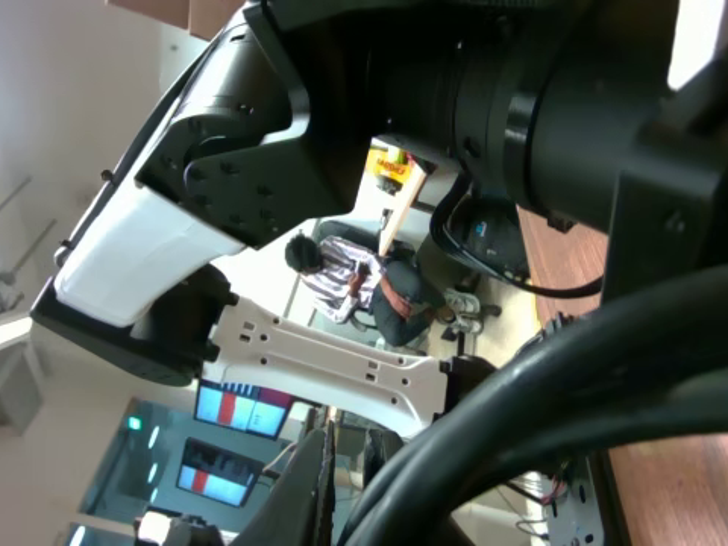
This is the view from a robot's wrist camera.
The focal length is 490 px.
distance camera to the surface at (631, 37) (metres): 0.1
front-most of the surface at (21, 28), the surface at (125, 307): surface at (125, 307)
the surface at (314, 375)/the surface at (62, 457) closer to camera: surface at (314, 375)
Distance (the surface at (631, 37), the surface at (62, 457)) (metres): 4.3
camera depth of the surface at (251, 408) (metres): 1.9
the surface at (23, 169) z distance from camera (metres): 2.8
